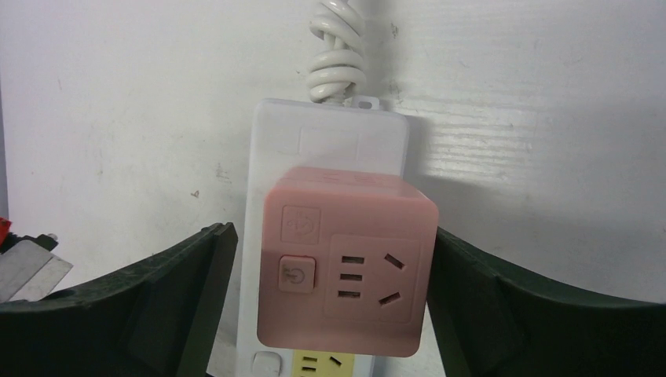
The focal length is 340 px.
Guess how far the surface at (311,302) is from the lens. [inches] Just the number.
4.2
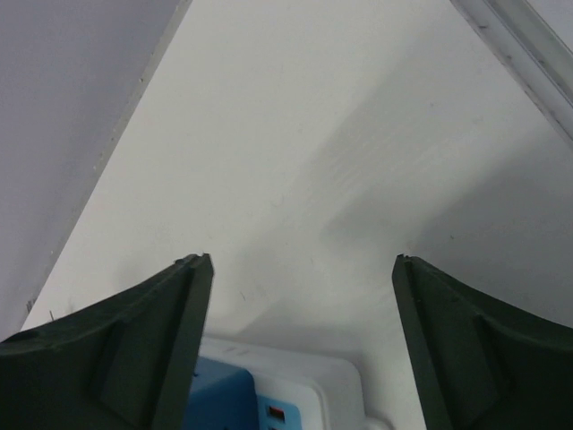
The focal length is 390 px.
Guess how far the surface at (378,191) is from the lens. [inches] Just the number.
6.6
